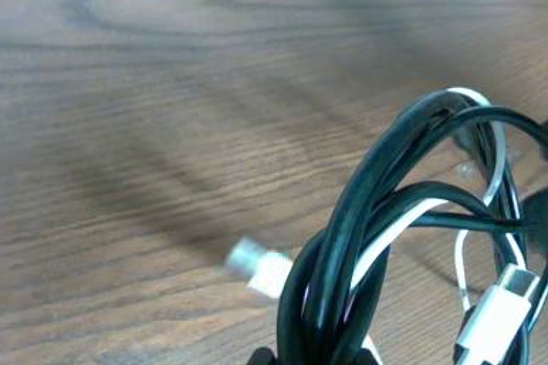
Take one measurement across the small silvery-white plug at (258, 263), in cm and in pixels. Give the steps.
Physical size ≈ 3.0 cm
Edges: (248, 287), (265, 247)
Size in pixels = √((265 − 248)² + (287 − 247)²) = 43 px
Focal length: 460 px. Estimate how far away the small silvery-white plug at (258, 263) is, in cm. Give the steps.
Distance = focal length × physical size ÷ size in pixels = 460 × 3.0 ÷ 43 = 32.1 cm
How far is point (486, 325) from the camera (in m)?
0.141
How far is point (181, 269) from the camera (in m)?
0.295
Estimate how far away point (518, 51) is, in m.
0.496
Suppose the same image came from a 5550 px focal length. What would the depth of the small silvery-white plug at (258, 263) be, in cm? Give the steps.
Distance = focal length × physical size ÷ size in pixels = 5550 × 3.0 ÷ 43 = 387.2 cm
